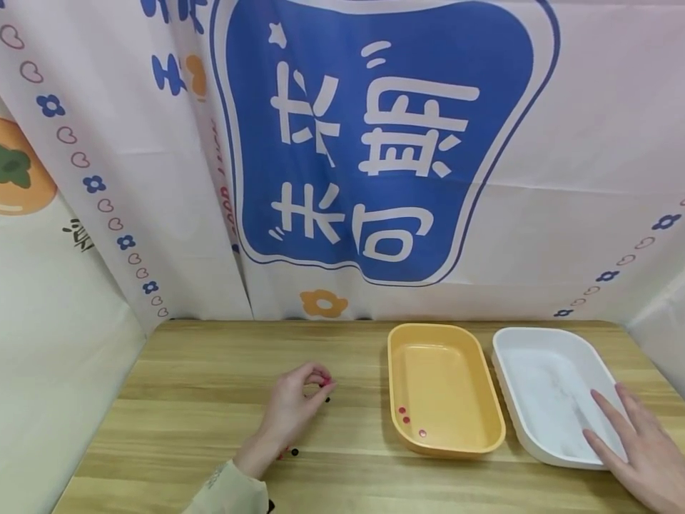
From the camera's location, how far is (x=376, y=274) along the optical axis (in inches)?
25.63

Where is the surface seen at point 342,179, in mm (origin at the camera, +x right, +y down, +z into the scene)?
(-1, -121, 489)

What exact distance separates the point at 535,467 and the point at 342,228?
49.6 cm

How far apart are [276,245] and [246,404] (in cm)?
33.5

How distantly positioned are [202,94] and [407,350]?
599 mm

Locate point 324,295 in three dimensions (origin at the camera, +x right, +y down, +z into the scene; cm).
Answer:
(-3.8, 9.0, 72.0)

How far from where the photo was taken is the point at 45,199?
46.8 centimetres

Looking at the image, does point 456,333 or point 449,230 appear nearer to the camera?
point 449,230

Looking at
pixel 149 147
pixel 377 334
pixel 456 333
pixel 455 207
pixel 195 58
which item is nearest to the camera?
pixel 195 58

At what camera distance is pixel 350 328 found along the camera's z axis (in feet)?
2.533

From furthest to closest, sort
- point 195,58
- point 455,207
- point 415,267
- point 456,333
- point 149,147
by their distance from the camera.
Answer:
point 456,333, point 415,267, point 455,207, point 149,147, point 195,58

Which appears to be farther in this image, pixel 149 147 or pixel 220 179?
pixel 220 179

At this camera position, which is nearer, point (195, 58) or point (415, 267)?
point (195, 58)

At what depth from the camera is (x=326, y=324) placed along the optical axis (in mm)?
783

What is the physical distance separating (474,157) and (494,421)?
1.522 ft

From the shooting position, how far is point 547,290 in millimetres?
699

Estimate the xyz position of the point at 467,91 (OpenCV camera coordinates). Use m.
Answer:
(0.143, -0.210, 0.411)

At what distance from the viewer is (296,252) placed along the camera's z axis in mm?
646

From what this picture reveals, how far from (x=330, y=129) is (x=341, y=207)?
15.2cm

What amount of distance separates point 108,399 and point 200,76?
0.633 metres

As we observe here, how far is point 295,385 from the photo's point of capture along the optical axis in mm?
472

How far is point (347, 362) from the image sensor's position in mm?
694

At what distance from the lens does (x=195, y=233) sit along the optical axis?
23.10 inches
